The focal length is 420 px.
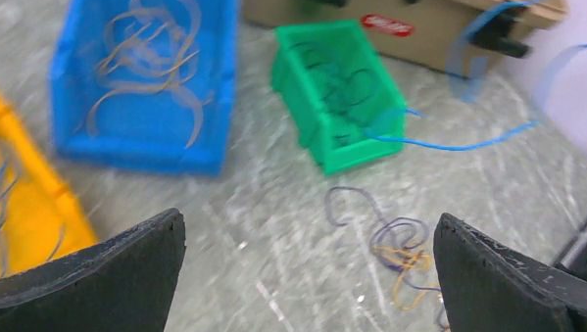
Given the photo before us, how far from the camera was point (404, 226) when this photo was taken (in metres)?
0.522

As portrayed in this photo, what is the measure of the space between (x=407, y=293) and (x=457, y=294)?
0.388 m

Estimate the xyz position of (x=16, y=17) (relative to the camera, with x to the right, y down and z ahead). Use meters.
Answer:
(-0.317, -0.171, 0.509)

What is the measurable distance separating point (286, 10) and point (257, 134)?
0.177 meters

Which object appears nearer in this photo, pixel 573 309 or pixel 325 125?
pixel 573 309

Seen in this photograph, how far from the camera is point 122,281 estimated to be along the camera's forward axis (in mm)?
106

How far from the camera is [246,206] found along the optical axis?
1.567 feet

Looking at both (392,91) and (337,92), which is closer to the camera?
(392,91)

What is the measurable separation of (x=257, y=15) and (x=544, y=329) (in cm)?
57.3

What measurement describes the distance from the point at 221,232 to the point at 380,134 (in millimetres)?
241

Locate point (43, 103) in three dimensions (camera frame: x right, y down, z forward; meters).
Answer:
(-0.264, -0.066, 0.468)

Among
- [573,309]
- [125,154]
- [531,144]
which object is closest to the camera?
[573,309]

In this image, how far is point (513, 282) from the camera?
0.083 metres

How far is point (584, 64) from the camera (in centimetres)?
67.8

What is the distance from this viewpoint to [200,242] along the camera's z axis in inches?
17.47

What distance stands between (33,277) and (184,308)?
343 millimetres

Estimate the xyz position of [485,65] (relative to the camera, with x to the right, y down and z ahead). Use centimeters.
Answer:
(30.7, -16.1, 65.3)

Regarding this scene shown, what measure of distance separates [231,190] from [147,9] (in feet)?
0.828

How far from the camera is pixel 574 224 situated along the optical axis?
0.611m

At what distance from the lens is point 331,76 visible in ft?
1.971

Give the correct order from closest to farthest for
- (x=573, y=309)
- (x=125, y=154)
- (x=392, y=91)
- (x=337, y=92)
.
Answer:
(x=573, y=309)
(x=125, y=154)
(x=392, y=91)
(x=337, y=92)

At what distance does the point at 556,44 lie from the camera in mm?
703
